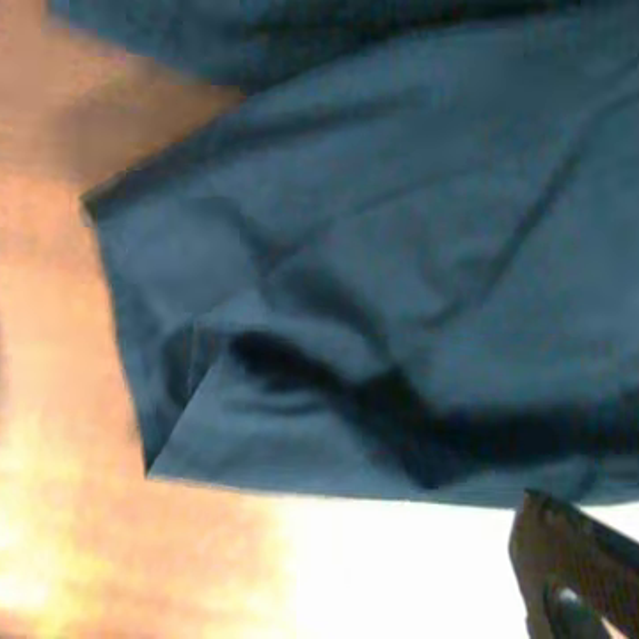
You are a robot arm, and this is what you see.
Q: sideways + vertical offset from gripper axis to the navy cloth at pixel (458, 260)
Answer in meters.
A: Right: 0.125 m, down: 0.042 m.
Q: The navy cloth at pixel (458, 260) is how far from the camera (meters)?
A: 0.329 m.
